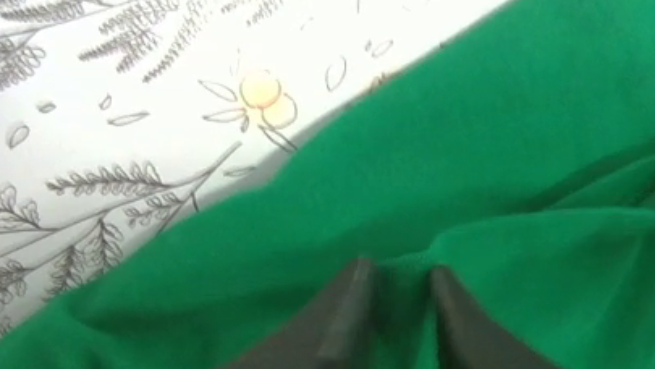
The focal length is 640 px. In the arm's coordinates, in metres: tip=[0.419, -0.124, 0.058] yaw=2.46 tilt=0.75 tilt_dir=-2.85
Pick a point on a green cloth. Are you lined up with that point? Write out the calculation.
Green cloth: at (519, 164)
Spot straight below the gripper: (346, 235)
Error right in the picture ≈ 0.062 m
Error up in the picture ≈ 0.013 m
Picture right, in the arm's axes = (cos(yaw), sin(yaw)) = (cos(2.46), sin(2.46)) = (-0.777, 0.630)
Picture up, in the arm's axes = (-sin(yaw), cos(yaw)) = (-0.630, -0.777)
Move = error right · picture right + error up · picture up = 0.062 · (-0.777, 0.630) + 0.013 · (-0.630, -0.777) = (-0.056, 0.029) m
Target = tip + move = (0.419, -0.124) + (-0.056, 0.029) = (0.363, -0.095) m
Length of the move = √((-0.056)² + 0.029²) = 0.063 m
Lined up (within 0.02 m)? 0.063 ≥ 0.02, so no
